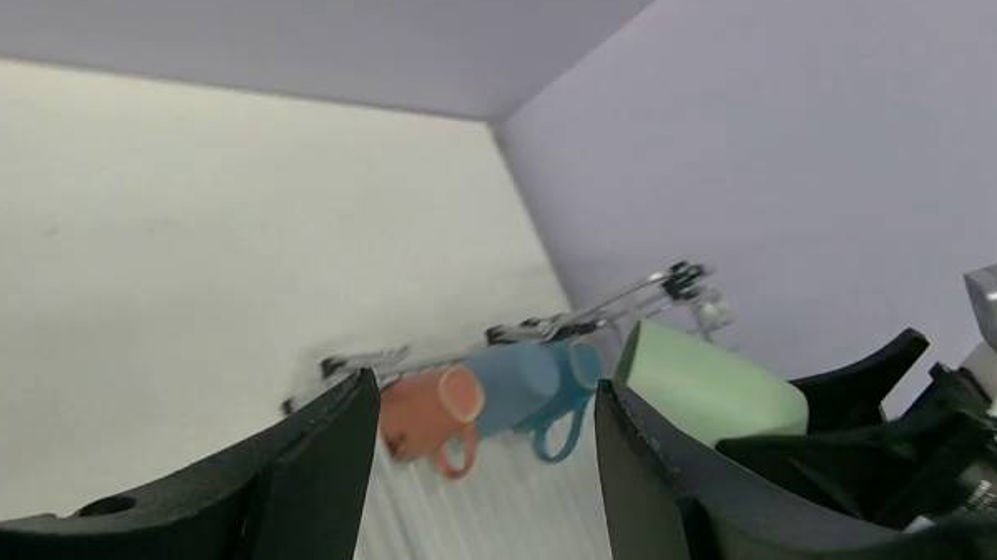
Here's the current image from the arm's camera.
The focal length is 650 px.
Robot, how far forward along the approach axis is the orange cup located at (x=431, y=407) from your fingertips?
around 0.178 m
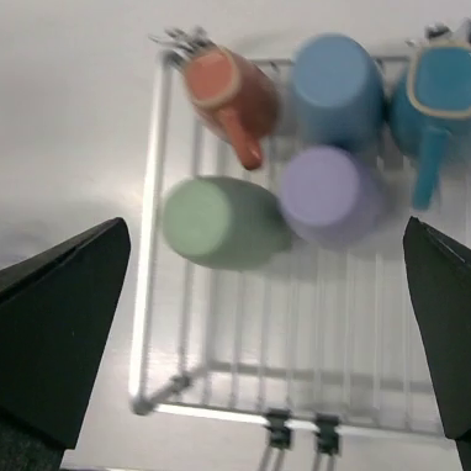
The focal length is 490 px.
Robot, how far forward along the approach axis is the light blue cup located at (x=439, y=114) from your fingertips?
around 0.142 m
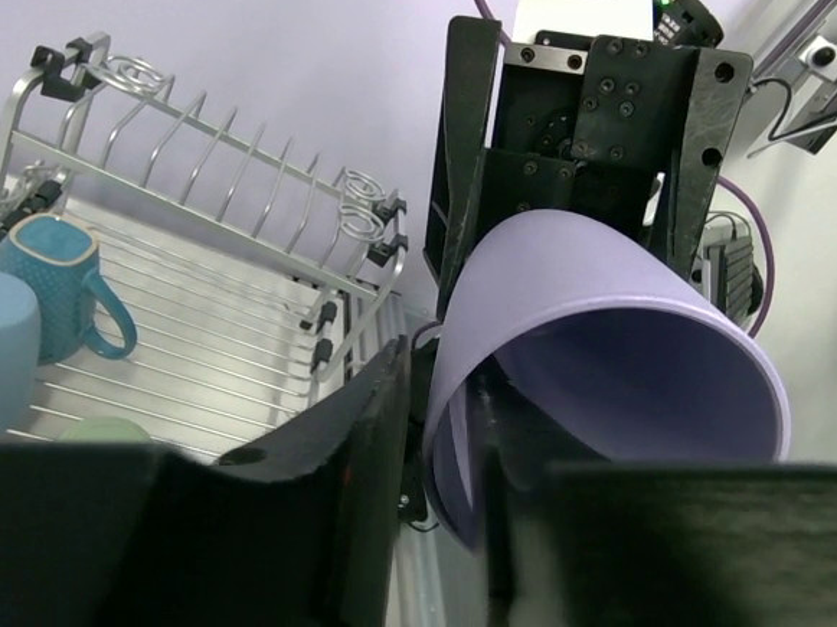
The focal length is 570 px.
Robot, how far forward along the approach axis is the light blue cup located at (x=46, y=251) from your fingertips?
around 0.188 m
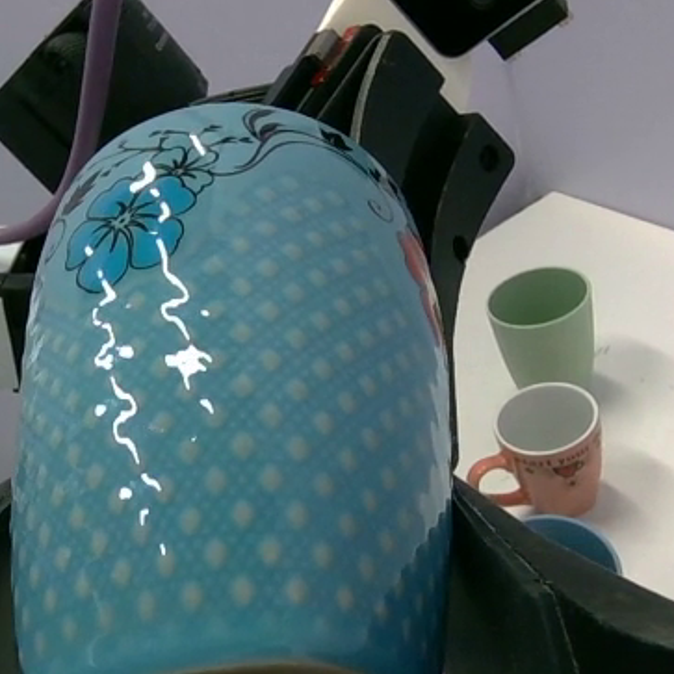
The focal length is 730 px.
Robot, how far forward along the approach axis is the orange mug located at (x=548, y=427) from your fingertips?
around 0.234 m
